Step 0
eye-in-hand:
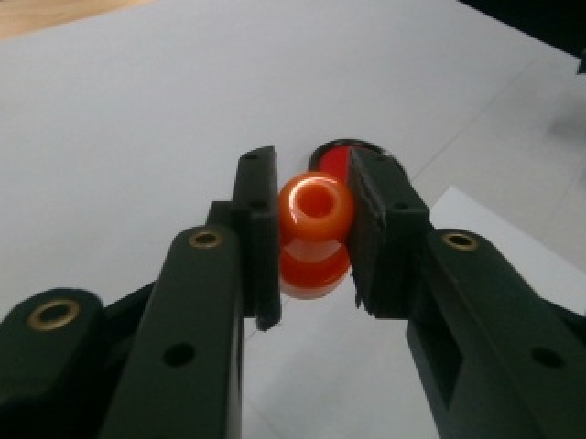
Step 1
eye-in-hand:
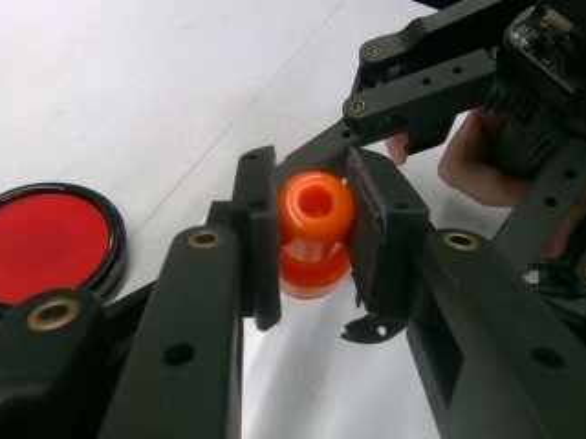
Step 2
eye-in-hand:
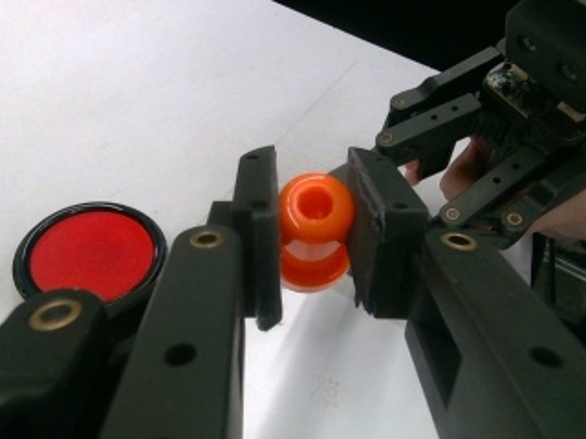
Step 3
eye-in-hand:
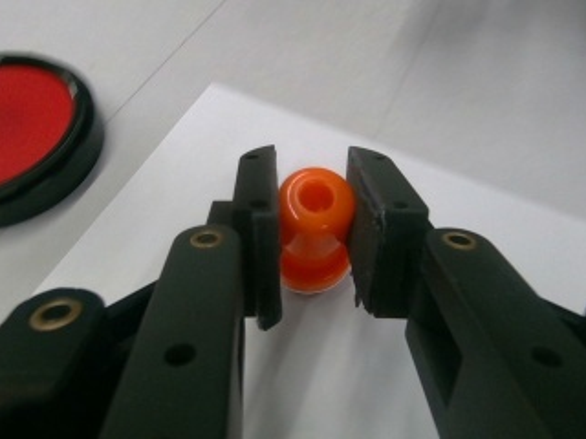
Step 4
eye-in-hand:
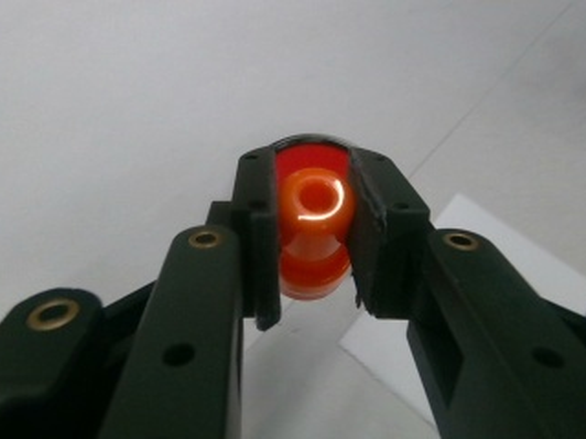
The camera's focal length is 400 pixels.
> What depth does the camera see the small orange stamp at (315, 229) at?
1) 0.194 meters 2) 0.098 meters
2
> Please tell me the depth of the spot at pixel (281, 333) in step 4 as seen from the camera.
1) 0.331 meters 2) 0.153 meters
2
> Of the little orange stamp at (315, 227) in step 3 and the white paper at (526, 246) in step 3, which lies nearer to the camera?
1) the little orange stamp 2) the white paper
1
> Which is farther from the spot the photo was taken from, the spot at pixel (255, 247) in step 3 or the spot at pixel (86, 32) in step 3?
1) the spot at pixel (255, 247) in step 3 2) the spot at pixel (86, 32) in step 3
2
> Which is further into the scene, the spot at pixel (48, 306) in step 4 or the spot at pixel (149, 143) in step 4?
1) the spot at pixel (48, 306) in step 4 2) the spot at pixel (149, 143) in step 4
2
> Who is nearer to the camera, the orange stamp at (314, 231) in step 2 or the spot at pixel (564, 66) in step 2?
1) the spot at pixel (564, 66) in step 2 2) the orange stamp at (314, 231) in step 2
2
